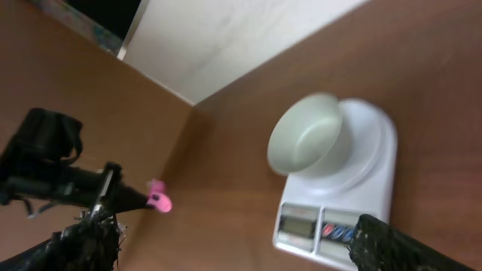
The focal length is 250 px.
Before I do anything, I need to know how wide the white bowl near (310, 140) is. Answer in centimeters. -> Looks like 11.7 cm.
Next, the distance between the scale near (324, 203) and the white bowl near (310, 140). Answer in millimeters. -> It's about 96 mm.
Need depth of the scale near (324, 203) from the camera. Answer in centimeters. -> I'd estimate 31.6 cm.
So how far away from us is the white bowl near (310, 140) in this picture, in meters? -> The white bowl near (310, 140) sits about 0.367 m away.
